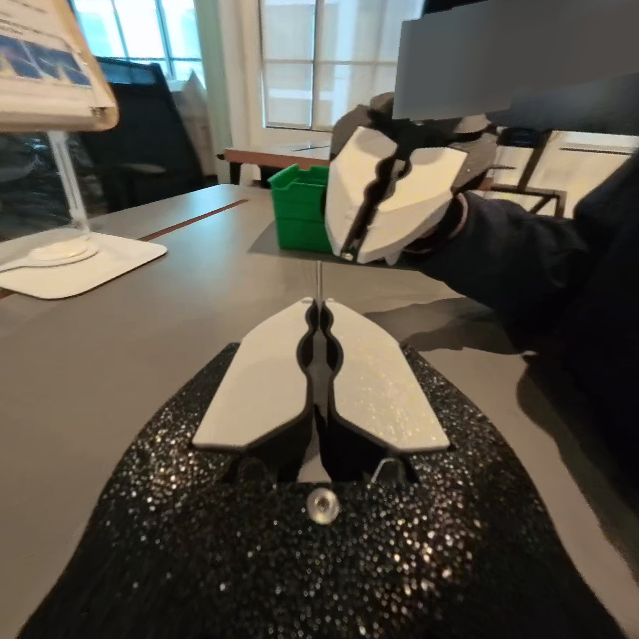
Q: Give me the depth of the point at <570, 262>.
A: 0.237 meters
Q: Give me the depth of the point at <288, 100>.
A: 3.703 meters
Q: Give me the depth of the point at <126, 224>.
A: 0.500 meters
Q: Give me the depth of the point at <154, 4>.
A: 3.336 meters
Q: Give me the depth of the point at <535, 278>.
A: 0.244 meters
